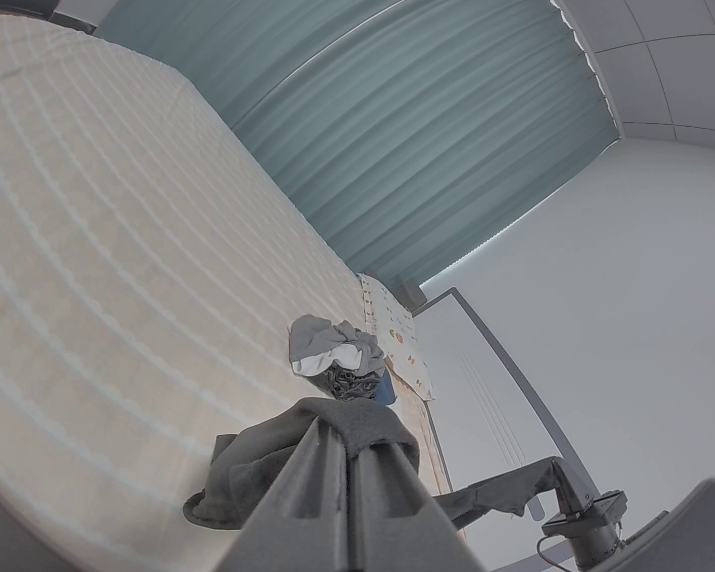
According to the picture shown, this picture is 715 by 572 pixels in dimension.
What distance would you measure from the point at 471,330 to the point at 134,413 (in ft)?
4.489

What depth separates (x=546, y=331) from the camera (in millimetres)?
1013

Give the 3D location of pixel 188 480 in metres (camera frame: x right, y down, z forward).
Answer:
(-0.198, 0.234, 0.231)

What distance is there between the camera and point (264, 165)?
1567 mm

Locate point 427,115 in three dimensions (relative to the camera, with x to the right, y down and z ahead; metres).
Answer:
(0.459, -1.087, 1.470)

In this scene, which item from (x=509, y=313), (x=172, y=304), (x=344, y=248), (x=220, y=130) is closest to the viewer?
(x=172, y=304)

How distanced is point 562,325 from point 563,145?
151.8cm

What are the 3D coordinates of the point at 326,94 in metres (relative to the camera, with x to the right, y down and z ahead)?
(-0.182, -1.189, 1.393)

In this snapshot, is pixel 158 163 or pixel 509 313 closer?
pixel 158 163

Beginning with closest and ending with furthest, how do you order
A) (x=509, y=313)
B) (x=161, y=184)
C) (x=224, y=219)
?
1. (x=161, y=184)
2. (x=224, y=219)
3. (x=509, y=313)

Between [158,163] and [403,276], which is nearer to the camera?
[158,163]

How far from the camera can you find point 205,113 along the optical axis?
97.5 cm

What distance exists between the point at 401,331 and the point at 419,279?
86.0cm

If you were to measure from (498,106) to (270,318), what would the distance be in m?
1.935

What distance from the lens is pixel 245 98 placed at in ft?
4.448

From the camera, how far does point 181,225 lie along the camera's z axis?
0.479 metres

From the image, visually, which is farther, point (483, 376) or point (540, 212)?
point (540, 212)

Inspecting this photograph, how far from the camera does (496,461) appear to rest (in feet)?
2.455

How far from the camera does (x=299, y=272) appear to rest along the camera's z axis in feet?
2.925

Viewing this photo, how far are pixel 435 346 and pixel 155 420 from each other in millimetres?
1325

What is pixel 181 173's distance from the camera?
0.574 metres

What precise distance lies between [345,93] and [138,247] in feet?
5.143

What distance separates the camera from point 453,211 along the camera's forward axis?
176.7 cm
